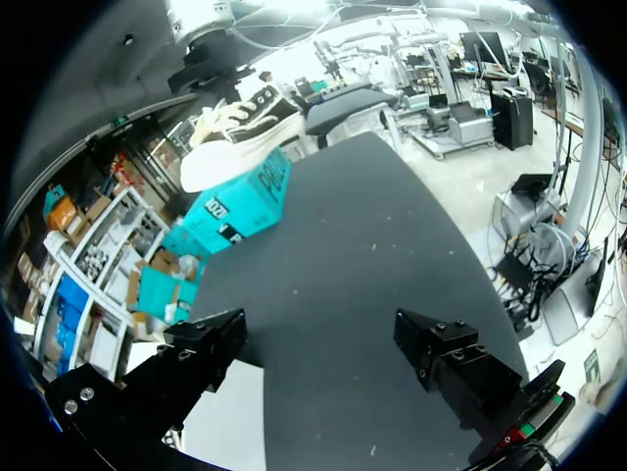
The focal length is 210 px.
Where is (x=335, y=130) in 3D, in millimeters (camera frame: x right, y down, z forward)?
(120, -831, 1390)

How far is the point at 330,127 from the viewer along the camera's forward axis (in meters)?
1.254

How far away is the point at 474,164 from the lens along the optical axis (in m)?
1.313

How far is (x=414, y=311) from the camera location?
249mm

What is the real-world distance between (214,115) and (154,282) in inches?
62.97

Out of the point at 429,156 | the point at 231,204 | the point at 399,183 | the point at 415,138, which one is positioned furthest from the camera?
the point at 415,138

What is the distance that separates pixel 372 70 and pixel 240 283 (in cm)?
485.1

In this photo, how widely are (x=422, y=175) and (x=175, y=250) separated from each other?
253.4cm

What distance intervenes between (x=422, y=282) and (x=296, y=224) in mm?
340

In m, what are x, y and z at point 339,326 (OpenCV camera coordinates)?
(0.030, 0.125, 0.289)

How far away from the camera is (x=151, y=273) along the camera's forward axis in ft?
3.969

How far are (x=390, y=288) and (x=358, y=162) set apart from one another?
0.443 meters

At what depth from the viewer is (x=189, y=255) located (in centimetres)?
189.1

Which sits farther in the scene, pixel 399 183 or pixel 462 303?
pixel 399 183

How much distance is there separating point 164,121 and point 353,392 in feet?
17.066

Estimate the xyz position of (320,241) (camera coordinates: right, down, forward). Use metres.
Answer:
(0.003, 0.001, 0.434)

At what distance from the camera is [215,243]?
603 millimetres

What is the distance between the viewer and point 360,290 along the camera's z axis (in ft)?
1.033

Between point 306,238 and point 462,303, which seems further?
point 306,238

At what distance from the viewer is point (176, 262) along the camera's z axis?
6.164 feet

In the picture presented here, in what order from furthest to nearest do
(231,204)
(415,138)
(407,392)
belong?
(415,138), (231,204), (407,392)

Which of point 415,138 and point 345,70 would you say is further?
point 345,70

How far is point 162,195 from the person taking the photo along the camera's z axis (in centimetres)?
206.4
